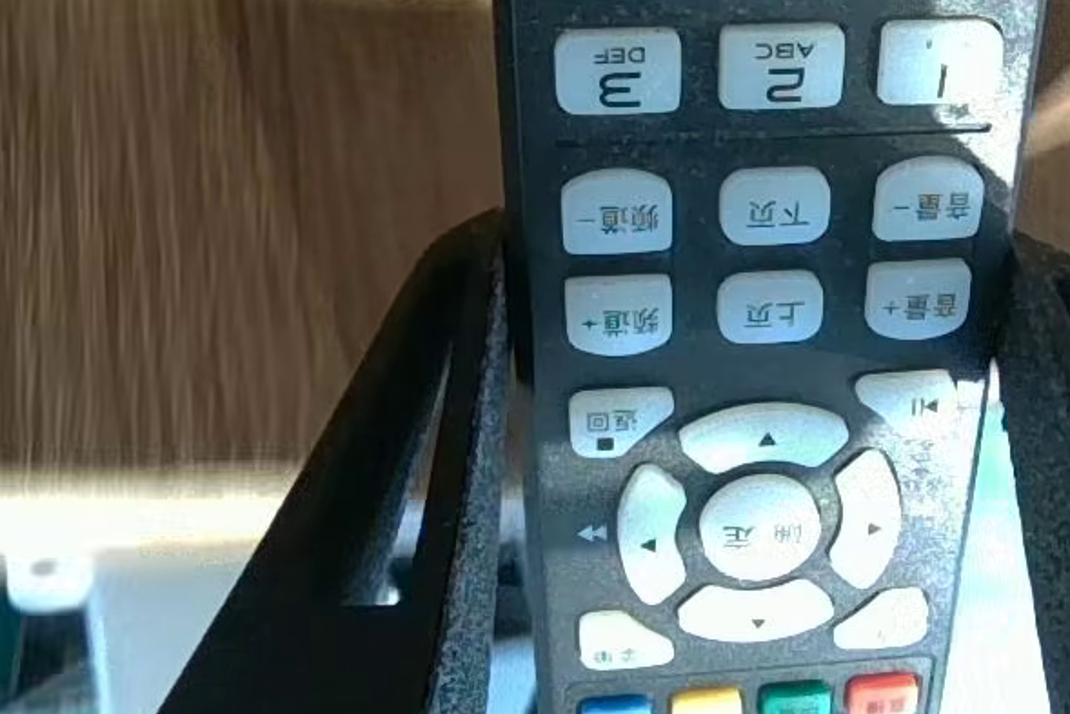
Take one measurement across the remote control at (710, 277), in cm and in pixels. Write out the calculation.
Real size: about 5.2 cm
Opposite edges: (513, 277), (1003, 277)
Size in the image = 1003 - 513 = 490 px
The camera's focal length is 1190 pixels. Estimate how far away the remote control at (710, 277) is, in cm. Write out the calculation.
Distance from the camera = focal length * real size / size in the image = 1190 * 5.2 / 490 = 12.6 cm
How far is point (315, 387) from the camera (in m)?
0.181
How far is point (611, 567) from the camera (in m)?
0.133
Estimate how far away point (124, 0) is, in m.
0.204
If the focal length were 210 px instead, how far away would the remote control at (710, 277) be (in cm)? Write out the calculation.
Distance from the camera = focal length * real size / size in the image = 210 * 5.2 / 490 = 2.2 cm
